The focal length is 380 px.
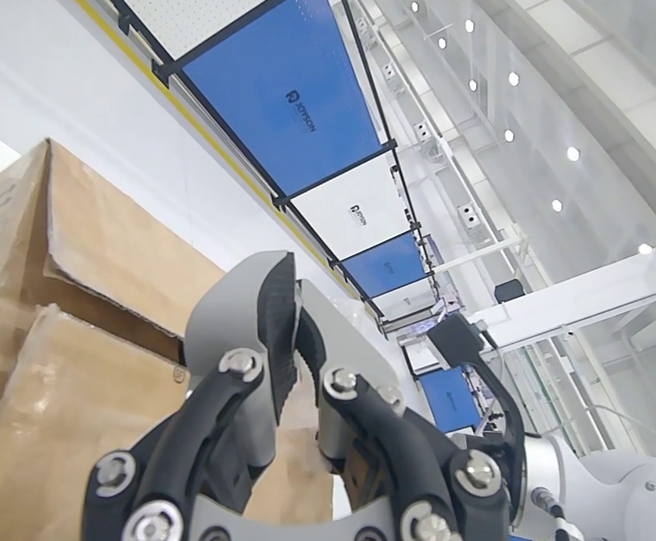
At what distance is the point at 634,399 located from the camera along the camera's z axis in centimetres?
629.2

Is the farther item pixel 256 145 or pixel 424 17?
pixel 424 17

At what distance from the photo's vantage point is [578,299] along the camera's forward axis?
584.3cm

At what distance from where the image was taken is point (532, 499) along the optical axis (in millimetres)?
256

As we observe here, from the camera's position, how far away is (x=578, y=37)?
568.7cm

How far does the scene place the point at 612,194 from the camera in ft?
20.55

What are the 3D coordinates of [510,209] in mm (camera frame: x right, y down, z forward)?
(3467, -1163, 7412)

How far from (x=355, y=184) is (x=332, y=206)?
345 millimetres

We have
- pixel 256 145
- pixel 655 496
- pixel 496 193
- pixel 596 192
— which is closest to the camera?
pixel 655 496

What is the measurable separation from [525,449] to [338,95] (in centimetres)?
280.3

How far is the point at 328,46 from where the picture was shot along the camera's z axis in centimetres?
236.7

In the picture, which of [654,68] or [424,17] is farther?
[424,17]

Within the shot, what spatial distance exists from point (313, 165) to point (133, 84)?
64.99 inches

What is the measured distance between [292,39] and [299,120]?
0.60 m

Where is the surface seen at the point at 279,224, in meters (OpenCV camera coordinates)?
(-0.434, -0.415, 3.381)

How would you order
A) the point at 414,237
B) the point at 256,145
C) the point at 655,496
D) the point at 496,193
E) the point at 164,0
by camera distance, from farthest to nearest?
the point at 496,193 > the point at 414,237 > the point at 256,145 > the point at 164,0 > the point at 655,496

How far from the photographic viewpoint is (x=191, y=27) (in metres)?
2.03

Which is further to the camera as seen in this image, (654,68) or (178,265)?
(654,68)

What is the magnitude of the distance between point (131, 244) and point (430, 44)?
9138 mm

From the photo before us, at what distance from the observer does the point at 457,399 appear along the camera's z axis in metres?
7.30

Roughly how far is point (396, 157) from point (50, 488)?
3530mm

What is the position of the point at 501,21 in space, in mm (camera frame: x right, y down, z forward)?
(3059, -4410, 6784)

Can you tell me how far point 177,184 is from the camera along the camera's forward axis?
6.258ft
